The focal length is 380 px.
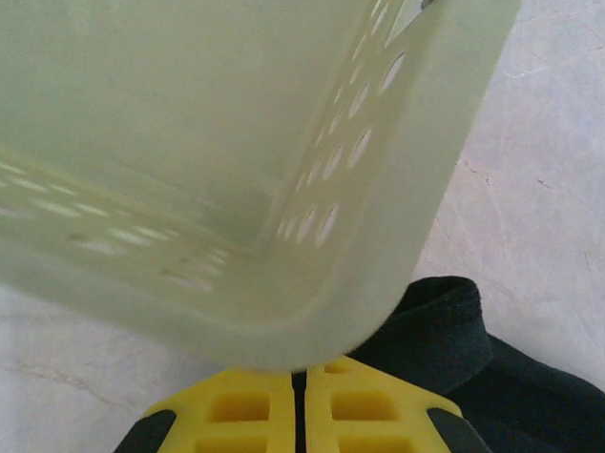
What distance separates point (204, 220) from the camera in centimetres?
12.8

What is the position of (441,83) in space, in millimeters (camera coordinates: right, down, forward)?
(20, -21, 54)

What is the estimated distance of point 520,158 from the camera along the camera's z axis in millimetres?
148

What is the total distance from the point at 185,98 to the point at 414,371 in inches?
4.69

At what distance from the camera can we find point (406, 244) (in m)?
0.052

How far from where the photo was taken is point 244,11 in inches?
4.98

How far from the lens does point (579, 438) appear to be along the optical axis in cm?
14.2

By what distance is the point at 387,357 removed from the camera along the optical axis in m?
0.123

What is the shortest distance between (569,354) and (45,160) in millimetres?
208

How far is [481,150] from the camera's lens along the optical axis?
0.146 metres

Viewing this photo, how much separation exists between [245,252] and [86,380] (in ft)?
0.224

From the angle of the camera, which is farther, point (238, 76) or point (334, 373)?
point (238, 76)

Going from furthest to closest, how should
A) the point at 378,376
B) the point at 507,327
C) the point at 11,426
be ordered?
the point at 507,327
the point at 11,426
the point at 378,376

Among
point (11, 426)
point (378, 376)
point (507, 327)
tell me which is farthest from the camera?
point (507, 327)

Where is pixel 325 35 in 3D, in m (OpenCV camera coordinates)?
(0.008, -0.068, 0.132)

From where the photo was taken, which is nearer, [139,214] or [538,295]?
[139,214]

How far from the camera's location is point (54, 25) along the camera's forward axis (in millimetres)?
120

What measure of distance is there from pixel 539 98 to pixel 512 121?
0.015 meters

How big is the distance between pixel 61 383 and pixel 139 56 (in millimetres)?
112

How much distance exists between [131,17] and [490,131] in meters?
0.136

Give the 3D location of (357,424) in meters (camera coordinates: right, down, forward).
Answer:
(0.009, 0.032, 0.059)

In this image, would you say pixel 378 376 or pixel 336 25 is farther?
pixel 336 25

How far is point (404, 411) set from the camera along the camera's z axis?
63 mm
